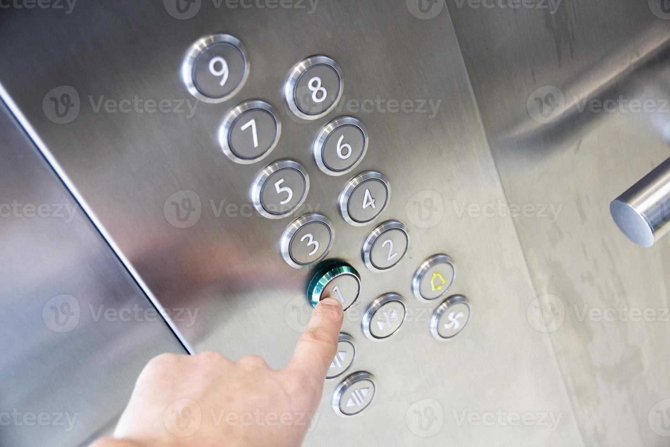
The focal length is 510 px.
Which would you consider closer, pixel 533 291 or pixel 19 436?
pixel 19 436

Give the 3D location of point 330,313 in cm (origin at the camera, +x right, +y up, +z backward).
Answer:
(0, -7, -39)

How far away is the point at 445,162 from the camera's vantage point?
0.44 m

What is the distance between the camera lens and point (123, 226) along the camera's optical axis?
0.32 m

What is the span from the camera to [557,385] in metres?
0.61

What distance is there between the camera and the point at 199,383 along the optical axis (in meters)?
0.35

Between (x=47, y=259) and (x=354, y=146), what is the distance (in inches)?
8.8

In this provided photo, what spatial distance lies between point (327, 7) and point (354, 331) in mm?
270

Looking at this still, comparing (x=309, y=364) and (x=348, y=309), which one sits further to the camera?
(x=348, y=309)

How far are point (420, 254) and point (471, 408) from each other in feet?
0.72

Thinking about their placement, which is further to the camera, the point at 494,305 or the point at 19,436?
the point at 494,305

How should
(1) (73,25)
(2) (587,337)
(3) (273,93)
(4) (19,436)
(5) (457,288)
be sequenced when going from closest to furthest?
1. (1) (73,25)
2. (3) (273,93)
3. (4) (19,436)
4. (5) (457,288)
5. (2) (587,337)

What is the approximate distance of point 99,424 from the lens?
0.41 m

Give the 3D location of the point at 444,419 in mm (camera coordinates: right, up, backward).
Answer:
(118, -211, -555)

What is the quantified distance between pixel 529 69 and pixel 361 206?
0.21 metres

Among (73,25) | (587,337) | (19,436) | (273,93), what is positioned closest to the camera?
(73,25)

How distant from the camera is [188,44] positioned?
0.30 meters

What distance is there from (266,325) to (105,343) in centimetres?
12

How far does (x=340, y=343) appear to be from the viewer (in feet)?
1.50

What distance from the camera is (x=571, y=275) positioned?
59 cm

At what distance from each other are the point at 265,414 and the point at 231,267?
10cm

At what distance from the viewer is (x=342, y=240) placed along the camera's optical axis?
415 mm

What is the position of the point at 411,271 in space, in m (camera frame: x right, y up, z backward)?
(0.07, -0.04, -0.47)
